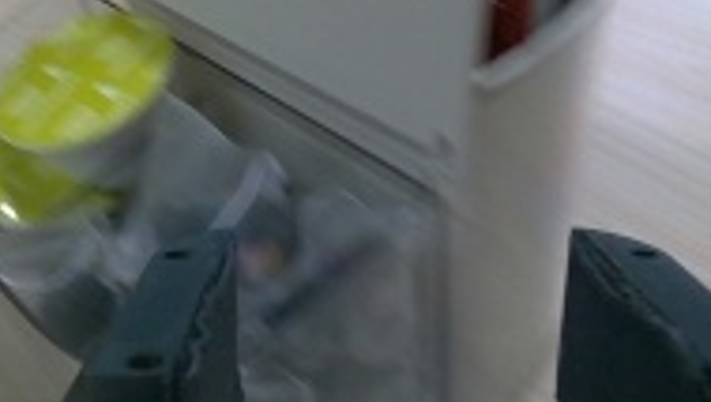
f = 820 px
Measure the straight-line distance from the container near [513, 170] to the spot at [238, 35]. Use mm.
74 millimeters

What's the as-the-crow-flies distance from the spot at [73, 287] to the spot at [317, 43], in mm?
85 millimeters

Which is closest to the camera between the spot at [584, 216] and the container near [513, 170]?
the container near [513, 170]

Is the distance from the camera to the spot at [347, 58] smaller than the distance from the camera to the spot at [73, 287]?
yep

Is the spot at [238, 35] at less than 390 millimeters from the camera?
yep

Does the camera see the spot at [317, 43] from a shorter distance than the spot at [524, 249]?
yep

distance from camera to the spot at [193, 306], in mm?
80 millimeters

